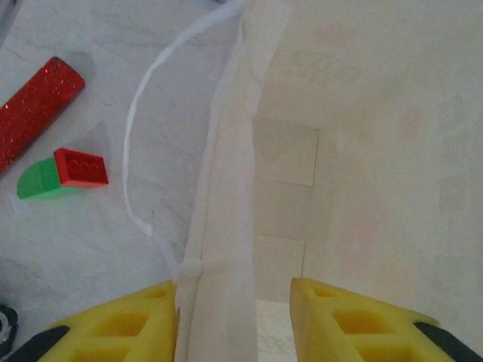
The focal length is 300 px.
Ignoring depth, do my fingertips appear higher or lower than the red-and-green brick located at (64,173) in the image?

lower

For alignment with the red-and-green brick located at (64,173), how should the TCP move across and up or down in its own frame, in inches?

6.2 left, then 1.5 down

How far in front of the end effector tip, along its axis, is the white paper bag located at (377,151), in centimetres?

16.0

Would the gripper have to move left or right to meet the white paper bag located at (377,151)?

right

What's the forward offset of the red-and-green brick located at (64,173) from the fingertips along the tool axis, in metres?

0.177

